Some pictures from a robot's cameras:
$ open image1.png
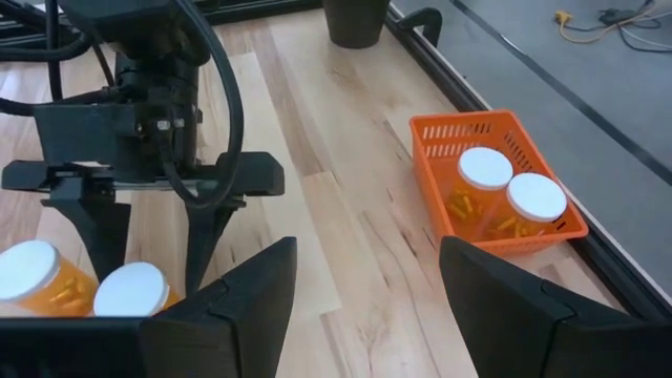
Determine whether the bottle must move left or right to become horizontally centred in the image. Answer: Right
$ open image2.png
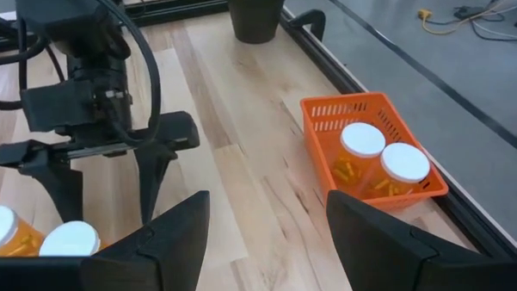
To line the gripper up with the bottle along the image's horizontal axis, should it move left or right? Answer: Left
